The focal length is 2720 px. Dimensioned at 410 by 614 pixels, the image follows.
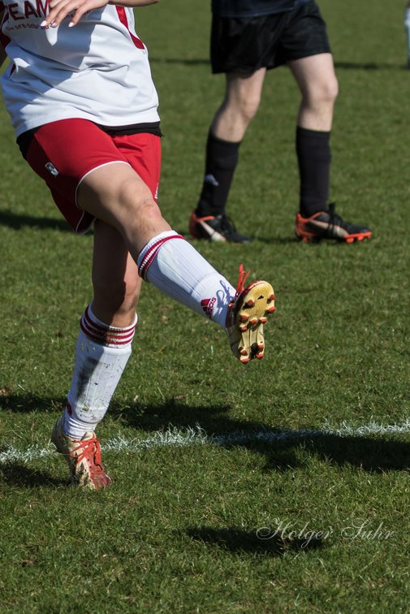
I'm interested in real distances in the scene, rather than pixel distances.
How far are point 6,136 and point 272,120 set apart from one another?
2.17 meters

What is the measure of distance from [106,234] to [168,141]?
11.6 metres

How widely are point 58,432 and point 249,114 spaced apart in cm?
623

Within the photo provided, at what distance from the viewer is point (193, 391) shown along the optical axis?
9.37m

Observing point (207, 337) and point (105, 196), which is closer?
point (105, 196)

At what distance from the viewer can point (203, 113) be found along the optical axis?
21.4m

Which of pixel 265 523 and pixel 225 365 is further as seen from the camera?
pixel 225 365

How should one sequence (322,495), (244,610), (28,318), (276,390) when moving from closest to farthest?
1. (244,610)
2. (322,495)
3. (276,390)
4. (28,318)

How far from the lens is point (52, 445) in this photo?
333 inches

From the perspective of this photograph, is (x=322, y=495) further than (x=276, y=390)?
No

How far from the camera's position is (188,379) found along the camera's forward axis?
379 inches

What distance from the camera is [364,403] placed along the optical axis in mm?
8963

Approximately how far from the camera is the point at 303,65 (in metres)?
13.4

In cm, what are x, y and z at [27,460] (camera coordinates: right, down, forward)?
(-53, 46, 816)

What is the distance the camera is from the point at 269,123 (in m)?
20.4

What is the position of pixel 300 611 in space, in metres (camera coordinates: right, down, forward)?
(0.22, 0.68, 6.12)

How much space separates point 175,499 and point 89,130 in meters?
1.05

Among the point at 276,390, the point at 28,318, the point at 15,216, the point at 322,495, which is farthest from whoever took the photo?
the point at 15,216

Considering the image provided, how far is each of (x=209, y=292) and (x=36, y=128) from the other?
1.38m

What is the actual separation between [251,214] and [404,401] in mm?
5858

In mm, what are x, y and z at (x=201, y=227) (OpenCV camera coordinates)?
(-16, -398, 13670)

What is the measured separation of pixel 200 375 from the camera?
31.9ft

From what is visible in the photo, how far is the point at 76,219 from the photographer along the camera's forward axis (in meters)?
7.46
